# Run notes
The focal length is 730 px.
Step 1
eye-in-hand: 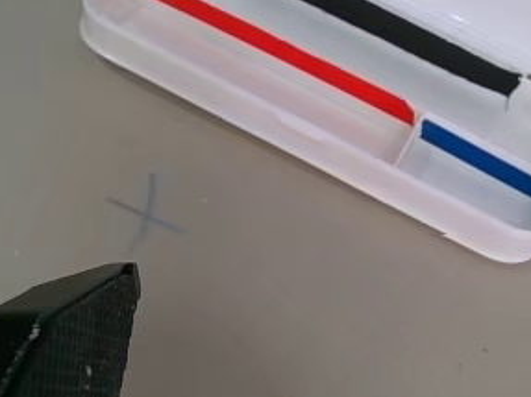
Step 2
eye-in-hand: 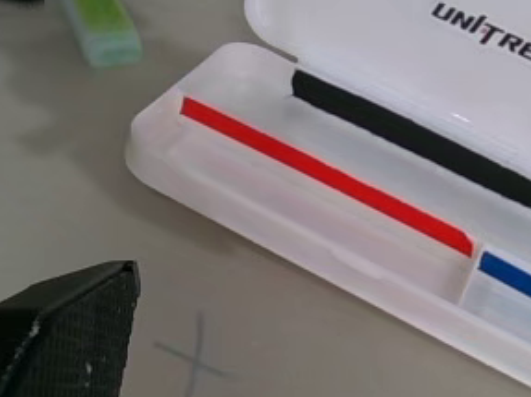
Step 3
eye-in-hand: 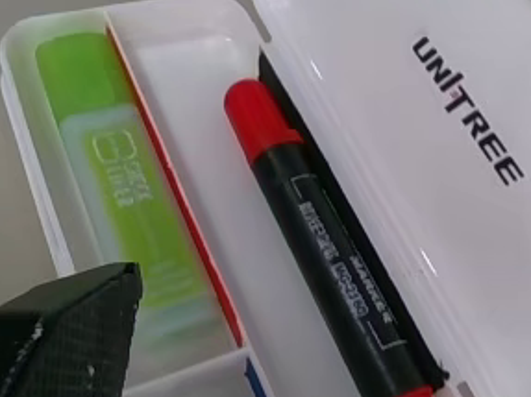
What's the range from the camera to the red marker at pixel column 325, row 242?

8.8in

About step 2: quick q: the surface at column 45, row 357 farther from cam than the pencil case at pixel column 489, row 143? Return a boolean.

false

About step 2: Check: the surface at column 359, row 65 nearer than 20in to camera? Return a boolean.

true

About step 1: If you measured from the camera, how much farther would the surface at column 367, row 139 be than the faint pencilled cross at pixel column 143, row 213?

1.6in

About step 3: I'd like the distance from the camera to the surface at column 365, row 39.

10.2in

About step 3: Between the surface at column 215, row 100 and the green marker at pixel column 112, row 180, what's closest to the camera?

the green marker at pixel column 112, row 180

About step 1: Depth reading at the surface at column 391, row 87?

12.4in

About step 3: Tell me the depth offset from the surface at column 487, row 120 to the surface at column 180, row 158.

1.7in

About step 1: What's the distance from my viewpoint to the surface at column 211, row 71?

11.7in

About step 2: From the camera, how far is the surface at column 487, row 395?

9.4in

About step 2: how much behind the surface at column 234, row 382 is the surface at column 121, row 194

2.2in

